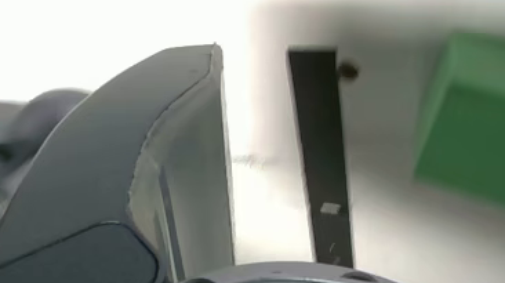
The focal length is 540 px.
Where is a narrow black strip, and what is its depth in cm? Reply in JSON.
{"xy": [311, 68], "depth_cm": 21.5}
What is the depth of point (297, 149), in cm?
23.8
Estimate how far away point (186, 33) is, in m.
0.228
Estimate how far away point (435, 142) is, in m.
0.168
